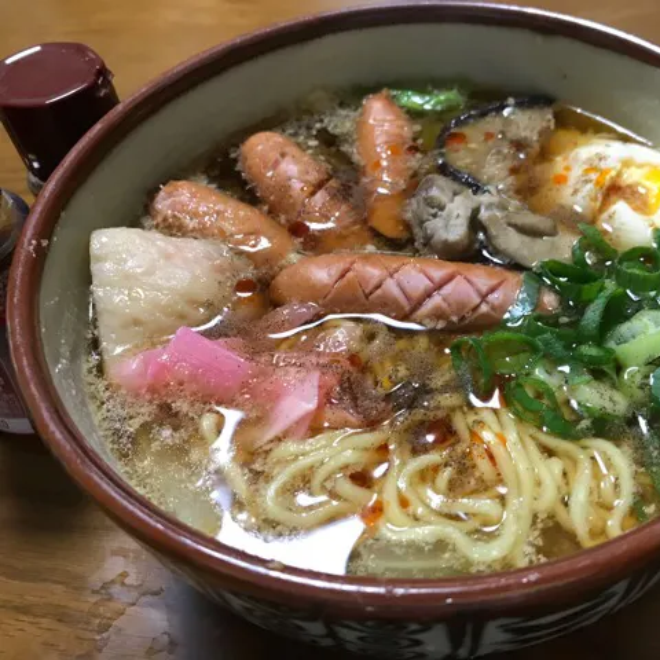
Tell me how long the cut sausage piece @ (402,288) is, end to end.
[A] 34 mm
[B] 70 mm
=> [B] 70 mm
What distance separates the soft boiled egg @ (627,191) from the camera?
[A] 629 mm
[B] 341 mm
=> [B] 341 mm
How far does the cut sausage piece @ (402,288) lie from the point of view of this shot?
[A] 320 mm
[B] 180 mm
=> [A] 320 mm
